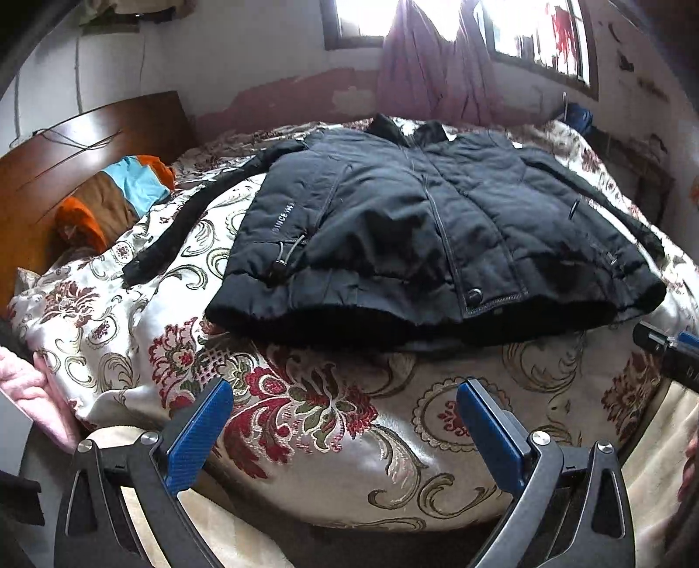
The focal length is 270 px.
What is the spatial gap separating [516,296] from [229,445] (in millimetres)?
235

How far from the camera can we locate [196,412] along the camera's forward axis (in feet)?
0.259

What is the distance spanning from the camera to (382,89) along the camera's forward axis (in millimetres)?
1032

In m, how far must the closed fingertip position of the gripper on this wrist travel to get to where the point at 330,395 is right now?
0.067

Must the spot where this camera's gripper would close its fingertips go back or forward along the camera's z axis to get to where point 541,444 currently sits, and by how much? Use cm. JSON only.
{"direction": "back", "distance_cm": 7.3}

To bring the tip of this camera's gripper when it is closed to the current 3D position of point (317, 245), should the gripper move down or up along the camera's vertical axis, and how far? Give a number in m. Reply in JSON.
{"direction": "up", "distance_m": 0.080}

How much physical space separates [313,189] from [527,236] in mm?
243

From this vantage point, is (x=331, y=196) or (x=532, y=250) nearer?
(x=532, y=250)

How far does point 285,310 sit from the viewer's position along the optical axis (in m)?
0.190

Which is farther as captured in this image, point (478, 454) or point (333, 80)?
point (333, 80)

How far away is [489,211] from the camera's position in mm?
245

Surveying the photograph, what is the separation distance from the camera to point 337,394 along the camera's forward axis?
0.191 metres

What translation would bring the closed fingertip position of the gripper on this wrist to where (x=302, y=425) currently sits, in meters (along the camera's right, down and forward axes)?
(-0.029, 0.048, 0.036)

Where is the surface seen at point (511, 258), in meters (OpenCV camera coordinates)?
(0.139, -0.037, 0.193)

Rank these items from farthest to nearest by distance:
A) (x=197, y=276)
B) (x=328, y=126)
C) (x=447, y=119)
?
1. (x=447, y=119)
2. (x=328, y=126)
3. (x=197, y=276)

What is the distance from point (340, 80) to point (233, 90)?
598 millimetres

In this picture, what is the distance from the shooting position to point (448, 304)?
0.204 meters

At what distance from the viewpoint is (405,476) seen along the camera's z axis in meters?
0.159

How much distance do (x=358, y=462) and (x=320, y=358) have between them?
0.278 ft

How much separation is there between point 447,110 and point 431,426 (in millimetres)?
1456

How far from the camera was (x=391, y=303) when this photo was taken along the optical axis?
19.9 cm

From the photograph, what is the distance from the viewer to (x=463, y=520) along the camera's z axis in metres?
0.149

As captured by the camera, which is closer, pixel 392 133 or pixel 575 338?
pixel 575 338

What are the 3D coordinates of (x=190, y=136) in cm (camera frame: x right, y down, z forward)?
(-88.6, -95.0, 112.5)

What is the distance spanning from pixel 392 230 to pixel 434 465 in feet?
0.633

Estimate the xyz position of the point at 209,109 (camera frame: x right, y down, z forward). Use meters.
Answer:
(-0.782, -1.113, 1.103)

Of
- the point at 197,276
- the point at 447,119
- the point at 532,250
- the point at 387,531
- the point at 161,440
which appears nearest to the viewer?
the point at 161,440
